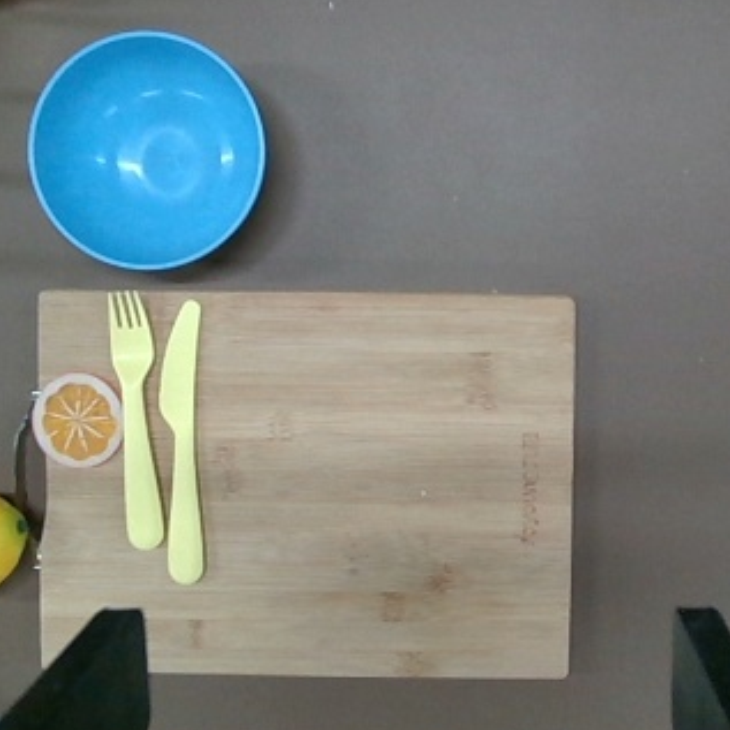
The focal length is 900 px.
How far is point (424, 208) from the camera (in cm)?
55.7
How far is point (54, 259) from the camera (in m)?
0.558
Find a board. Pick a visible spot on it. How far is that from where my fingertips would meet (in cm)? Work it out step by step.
Where the fingertips would meet: pixel (411, 628), depth ≈ 16.4 cm
Board: pixel (305, 482), depth ≈ 54.9 cm
Ahead = object depth − fingertip depth = 54.9 − 16.4 = 38.5 cm
Right of the fingertips ≈ -9.0 cm
Down from the fingertips ≈ 5.5 cm
Distance = √(ahead² + right² + down²) = √(38.5² + (-9.0)² + 5.5²) = 39.9 cm
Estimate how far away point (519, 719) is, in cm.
56.3
